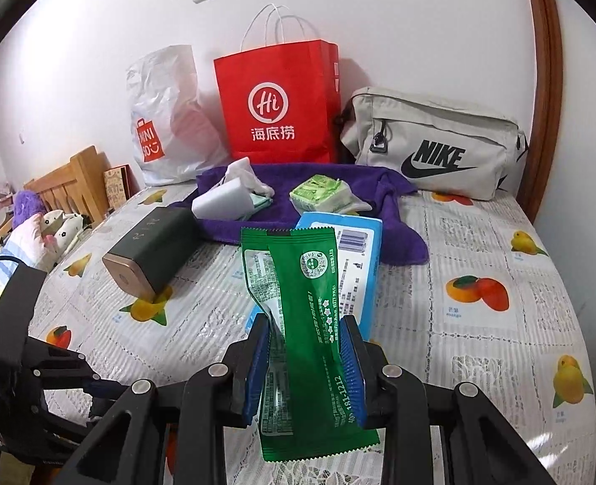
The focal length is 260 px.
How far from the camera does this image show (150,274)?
269 mm

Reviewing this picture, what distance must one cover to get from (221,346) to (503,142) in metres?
0.551

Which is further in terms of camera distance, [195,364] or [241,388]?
[195,364]

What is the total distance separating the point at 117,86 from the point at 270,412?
102.2 cm

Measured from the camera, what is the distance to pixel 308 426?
9.3 cm

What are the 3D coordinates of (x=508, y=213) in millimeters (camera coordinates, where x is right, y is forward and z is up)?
(395, 366, 60)

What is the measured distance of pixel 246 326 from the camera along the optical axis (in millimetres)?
241

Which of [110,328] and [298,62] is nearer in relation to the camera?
[110,328]

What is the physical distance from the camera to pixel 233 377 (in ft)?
0.244

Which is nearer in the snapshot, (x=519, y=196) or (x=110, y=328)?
(x=110, y=328)

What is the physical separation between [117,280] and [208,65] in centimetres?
56.7

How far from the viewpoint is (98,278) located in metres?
0.324

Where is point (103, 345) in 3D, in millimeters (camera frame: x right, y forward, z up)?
(-234, 225, -118)

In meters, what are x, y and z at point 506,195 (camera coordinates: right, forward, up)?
(0.451, 0.422, 0.109)

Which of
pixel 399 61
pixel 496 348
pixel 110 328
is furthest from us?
pixel 399 61

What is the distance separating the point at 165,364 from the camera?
21.0 cm

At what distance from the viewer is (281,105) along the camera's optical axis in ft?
1.467

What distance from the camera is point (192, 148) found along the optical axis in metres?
0.507

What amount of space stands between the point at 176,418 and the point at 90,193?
1123 millimetres

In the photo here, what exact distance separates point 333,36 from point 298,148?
0.928 feet

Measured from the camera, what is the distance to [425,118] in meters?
0.375

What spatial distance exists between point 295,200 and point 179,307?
0.203m

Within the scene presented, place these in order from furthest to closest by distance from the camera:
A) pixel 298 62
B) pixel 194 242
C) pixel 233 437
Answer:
pixel 298 62 > pixel 194 242 > pixel 233 437
